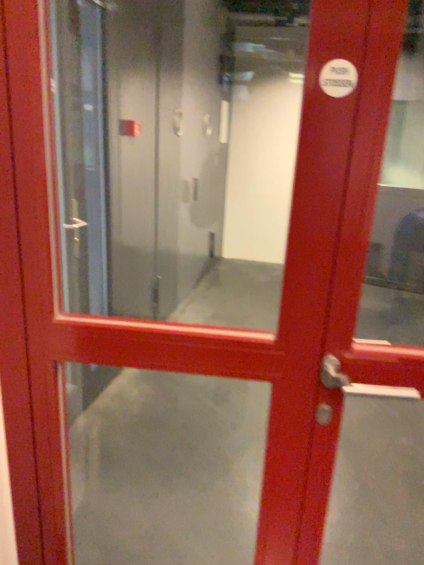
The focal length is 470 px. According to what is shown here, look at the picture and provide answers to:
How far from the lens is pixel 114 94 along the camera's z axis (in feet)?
8.48

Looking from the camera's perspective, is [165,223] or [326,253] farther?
[165,223]

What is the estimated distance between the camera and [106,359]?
1014 millimetres

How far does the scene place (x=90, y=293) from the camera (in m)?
2.71

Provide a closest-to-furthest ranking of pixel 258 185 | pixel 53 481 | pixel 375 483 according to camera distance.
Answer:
pixel 53 481 → pixel 258 185 → pixel 375 483

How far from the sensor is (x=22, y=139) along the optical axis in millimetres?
898

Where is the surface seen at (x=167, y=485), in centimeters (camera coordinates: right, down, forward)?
(-19, 93, 208)

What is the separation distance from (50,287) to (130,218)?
1.96m

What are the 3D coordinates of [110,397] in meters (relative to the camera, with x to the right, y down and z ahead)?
(-0.58, 0.69, 2.67)

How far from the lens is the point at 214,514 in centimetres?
193

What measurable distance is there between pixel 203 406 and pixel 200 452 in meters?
0.39

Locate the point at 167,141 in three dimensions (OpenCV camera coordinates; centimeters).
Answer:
(-31, -98, 340)

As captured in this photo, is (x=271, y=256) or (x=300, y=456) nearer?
(x=300, y=456)

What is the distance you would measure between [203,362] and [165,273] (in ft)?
9.04

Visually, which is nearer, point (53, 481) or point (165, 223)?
point (53, 481)

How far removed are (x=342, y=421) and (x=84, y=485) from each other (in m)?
1.43

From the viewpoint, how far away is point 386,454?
2.36m

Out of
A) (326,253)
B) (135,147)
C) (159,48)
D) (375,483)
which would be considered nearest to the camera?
(326,253)

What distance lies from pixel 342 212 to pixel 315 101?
0.20 meters

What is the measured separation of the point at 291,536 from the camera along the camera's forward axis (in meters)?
1.07

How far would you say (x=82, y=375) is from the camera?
239cm

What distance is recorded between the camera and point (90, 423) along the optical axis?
243 cm

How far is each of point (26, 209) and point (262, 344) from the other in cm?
55
